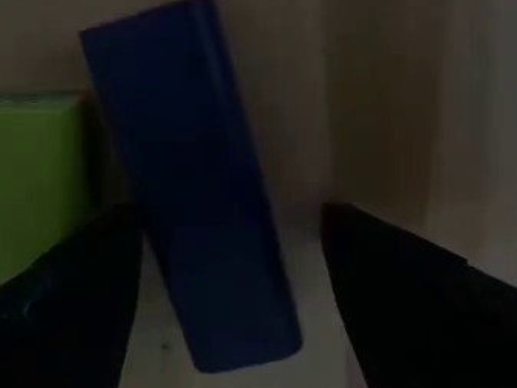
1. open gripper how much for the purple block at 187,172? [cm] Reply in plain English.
I'd put it at 2.5 centimetres.
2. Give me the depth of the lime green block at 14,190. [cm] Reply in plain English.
That's 9.5 centimetres.
